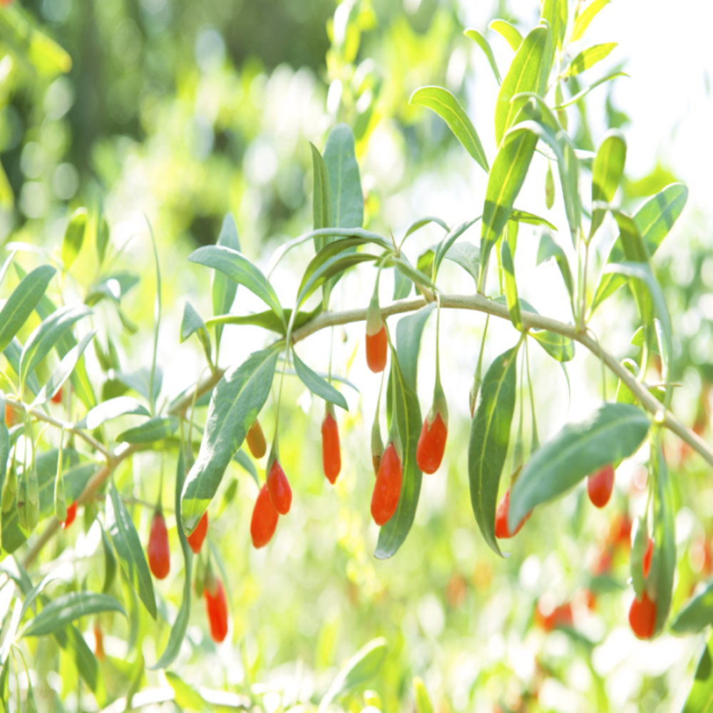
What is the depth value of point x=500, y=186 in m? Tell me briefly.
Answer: That's 0.217 m.
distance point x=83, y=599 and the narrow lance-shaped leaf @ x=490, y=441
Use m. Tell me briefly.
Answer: Straight line: 0.105 m.
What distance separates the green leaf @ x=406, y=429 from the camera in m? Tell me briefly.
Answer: I'd say 0.238 m.
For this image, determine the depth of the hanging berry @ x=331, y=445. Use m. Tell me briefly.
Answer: Around 0.232 m.
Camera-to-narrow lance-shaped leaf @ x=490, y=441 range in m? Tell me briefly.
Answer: The depth is 0.224 m.
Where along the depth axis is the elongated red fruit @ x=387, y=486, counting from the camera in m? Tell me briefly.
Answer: 0.220 m, roughly.
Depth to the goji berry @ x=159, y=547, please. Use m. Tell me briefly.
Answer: It's roughly 0.246 m from the lens.
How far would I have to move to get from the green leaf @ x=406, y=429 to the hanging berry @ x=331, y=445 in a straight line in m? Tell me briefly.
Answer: Approximately 0.018 m.
